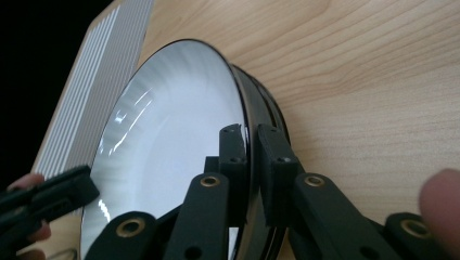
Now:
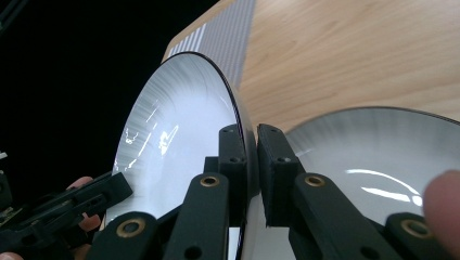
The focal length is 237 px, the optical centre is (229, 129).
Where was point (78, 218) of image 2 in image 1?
moved
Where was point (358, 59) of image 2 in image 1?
[218, 29]
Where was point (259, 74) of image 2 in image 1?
[153, 49]
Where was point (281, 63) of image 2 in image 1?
[169, 38]
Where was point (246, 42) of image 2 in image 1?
[148, 21]
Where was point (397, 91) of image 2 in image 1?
[236, 53]
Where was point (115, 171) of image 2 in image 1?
moved
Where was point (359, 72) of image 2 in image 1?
[217, 40]
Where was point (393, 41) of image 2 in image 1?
[240, 13]
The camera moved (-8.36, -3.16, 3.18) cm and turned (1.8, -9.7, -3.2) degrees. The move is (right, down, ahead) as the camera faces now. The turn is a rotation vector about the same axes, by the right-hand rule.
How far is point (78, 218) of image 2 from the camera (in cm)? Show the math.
Same point in image 1: it moved, so can't triangulate
Estimated depth ≈ 19.5 cm
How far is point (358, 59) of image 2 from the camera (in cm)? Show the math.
Same point in image 1: (218, 29)
Lens distortion: small
Without the rotation = (218, 29) rotated by (-1.8, 9.7, 3.2) degrees = (264, 38)
Disparity in x = 264 - 358 = -94 px
Pixels from centre = 264 - 229 = 35 px
Depth = (focal length × move right - pixels from centre × move ahead) / disparity = (237 × (-8.36) - 35 × 3.18) / (-94) = (-1981.32 - 111.3) / (-94) = -2092.62 / (-94) = 22.3 cm
